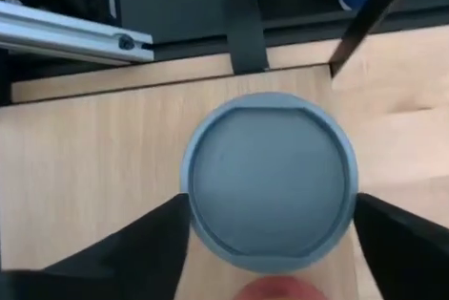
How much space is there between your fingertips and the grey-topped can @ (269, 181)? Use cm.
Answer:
Close to 0.9 centimetres.
